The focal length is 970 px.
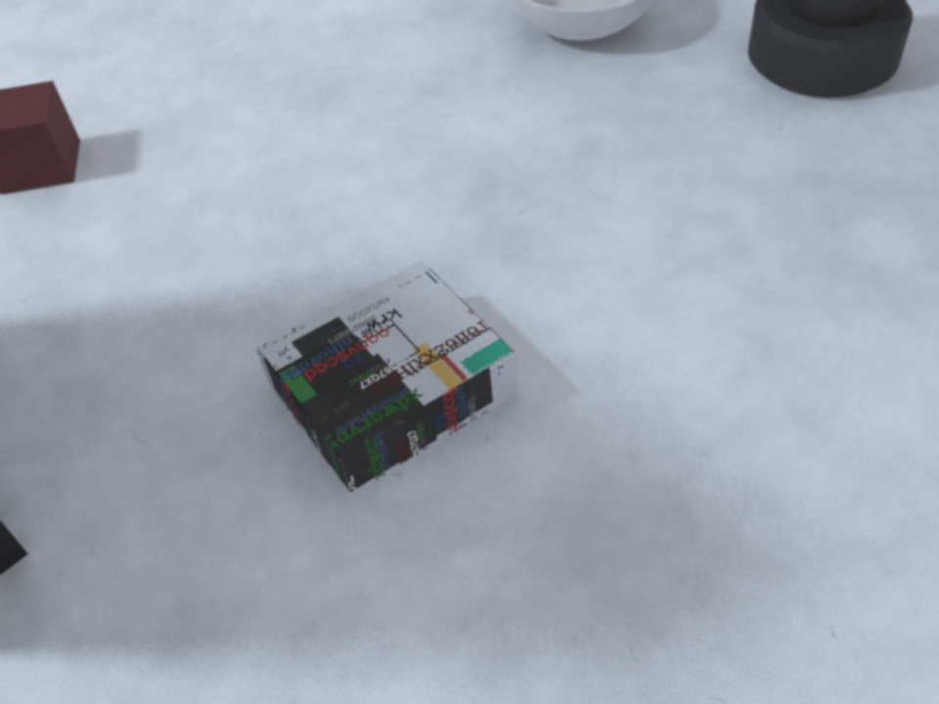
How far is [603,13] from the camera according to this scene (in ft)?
1.828

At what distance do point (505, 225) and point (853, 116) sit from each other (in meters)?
0.205

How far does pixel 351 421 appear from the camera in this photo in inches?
15.08

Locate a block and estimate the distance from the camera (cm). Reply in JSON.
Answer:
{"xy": [35, 139], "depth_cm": 51.9}

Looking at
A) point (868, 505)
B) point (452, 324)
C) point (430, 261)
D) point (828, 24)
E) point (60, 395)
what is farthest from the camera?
point (828, 24)

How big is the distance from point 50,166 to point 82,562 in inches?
9.88

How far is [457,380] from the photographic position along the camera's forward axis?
39.3 centimetres

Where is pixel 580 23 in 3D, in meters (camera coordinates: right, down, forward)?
(0.065, -0.191, 0.564)

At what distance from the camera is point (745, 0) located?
2.016 feet

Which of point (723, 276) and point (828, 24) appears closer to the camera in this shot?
point (723, 276)

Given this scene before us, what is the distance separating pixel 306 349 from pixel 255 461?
5.1 centimetres

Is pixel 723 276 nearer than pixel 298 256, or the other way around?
pixel 723 276

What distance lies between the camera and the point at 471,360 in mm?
399

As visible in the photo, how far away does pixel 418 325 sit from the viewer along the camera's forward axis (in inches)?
16.31

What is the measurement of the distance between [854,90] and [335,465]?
1.172 ft

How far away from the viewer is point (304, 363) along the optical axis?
1.329ft

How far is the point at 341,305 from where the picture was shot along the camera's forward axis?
1.396 feet

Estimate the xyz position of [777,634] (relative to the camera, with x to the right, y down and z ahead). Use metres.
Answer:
(0.108, 0.099, 0.342)
